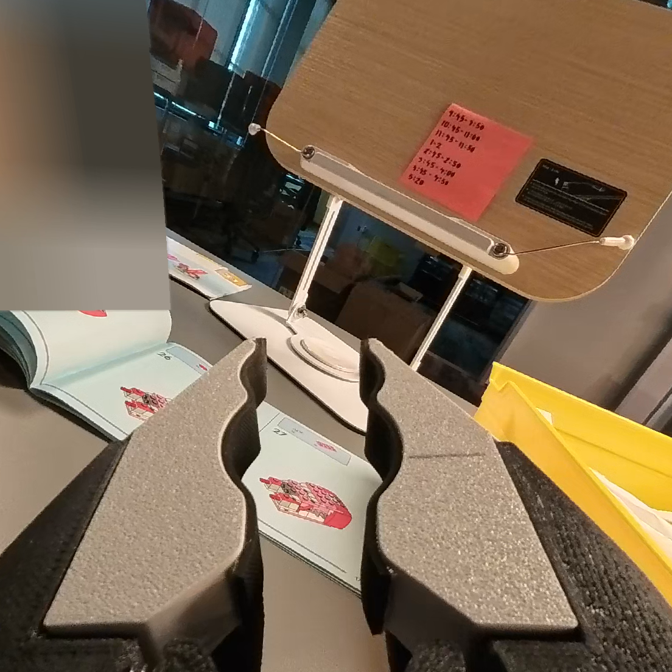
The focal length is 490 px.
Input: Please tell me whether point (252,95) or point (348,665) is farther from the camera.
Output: point (252,95)
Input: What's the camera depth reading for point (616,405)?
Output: 386.1 centimetres
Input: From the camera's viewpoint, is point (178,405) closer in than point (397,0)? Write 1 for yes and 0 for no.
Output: 1
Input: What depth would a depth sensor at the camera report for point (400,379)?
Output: 11.4 centimetres
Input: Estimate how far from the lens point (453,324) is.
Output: 429.6 centimetres
